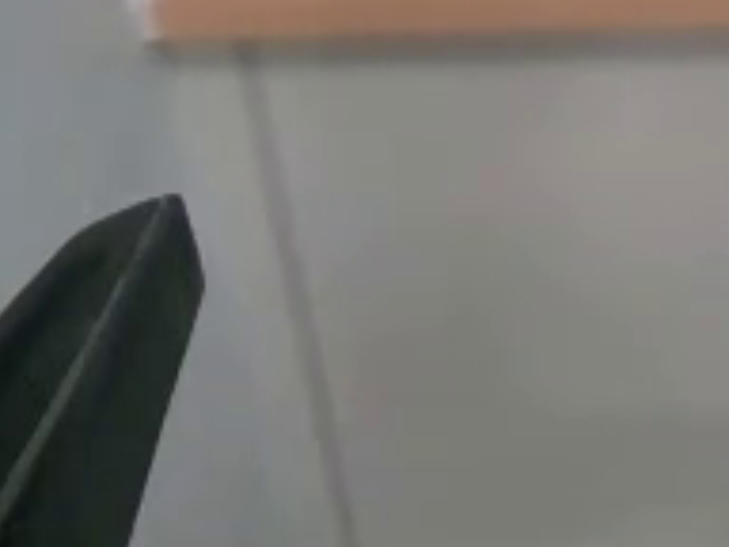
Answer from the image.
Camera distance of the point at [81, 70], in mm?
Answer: 425
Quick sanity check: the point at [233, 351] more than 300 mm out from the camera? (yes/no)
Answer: Yes
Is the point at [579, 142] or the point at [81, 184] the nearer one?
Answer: point at [81, 184]
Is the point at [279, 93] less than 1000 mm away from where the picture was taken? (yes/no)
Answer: Yes
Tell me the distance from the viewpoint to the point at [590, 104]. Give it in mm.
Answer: 508
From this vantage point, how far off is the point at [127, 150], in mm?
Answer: 467
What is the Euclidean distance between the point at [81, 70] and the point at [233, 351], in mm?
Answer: 225
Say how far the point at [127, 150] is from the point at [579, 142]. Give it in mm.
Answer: 184
